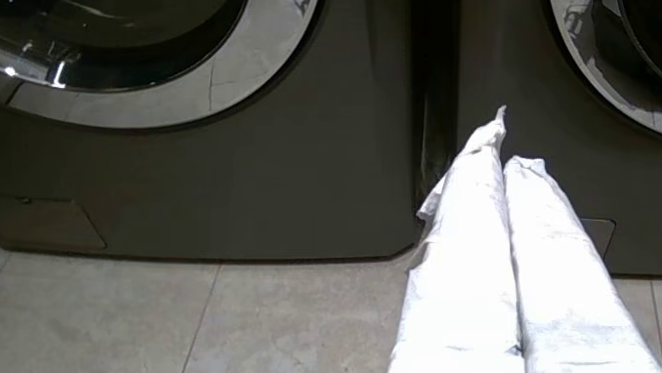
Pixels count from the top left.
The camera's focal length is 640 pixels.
additional distance the spot at pixel (186, 269) beyond the spot at pixel (83, 118): 9.3 inches.
3D dist the spot at pixel (186, 269) to the spot at pixel (129, 140): 10.9 inches.
nearer to lens (the spot at pixel (303, 79) / the spot at pixel (135, 342)): The spot at pixel (303, 79).
viewer distance to the spot at pixel (128, 97): 31.0 inches.
lens-to-spot at pixel (631, 218) distance: 32.7 inches.
